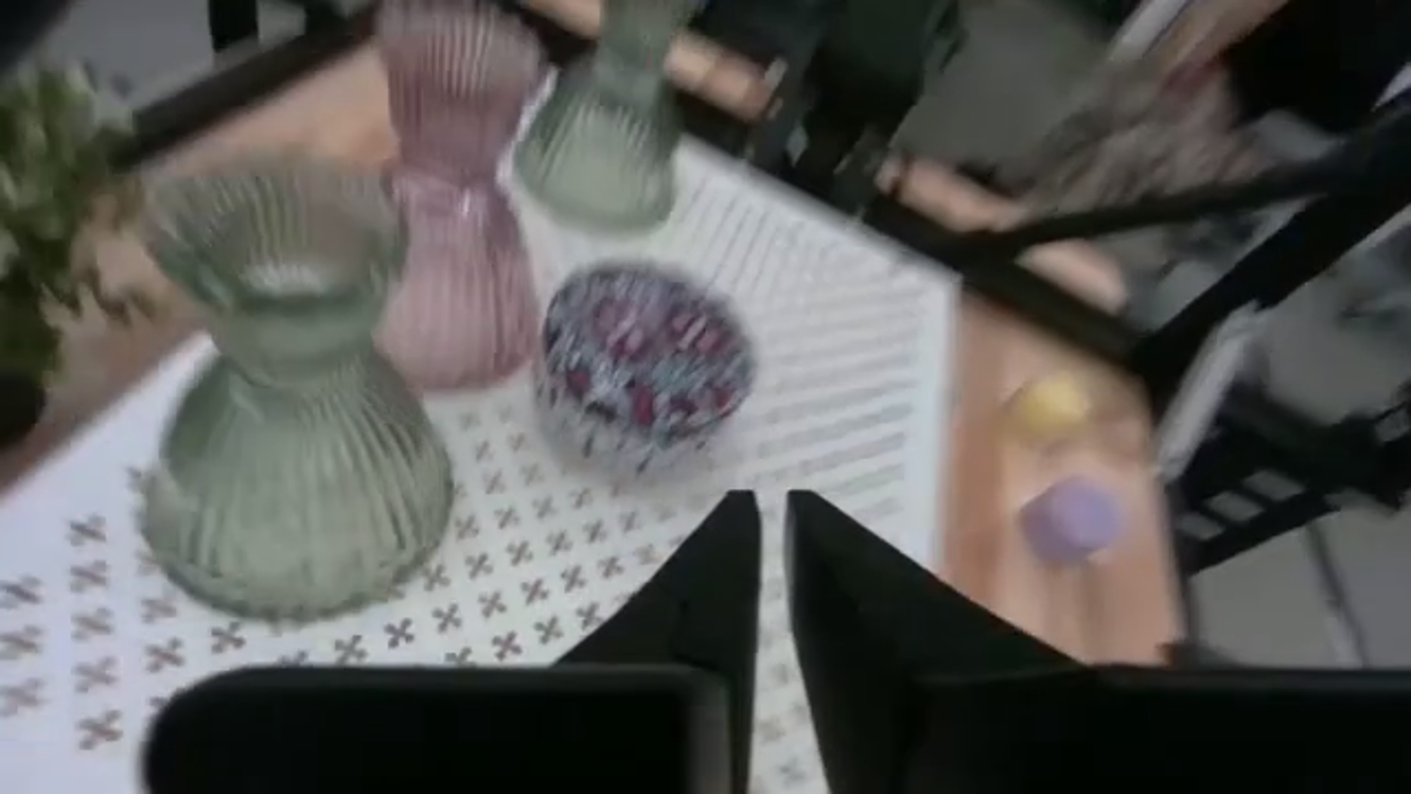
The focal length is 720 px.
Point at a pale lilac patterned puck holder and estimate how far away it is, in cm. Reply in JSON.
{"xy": [644, 371], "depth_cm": 19.1}
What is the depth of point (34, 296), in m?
0.244
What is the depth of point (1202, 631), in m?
0.493
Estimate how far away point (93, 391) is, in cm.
33.0
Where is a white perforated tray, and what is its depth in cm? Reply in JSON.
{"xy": [561, 539], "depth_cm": 19.7}
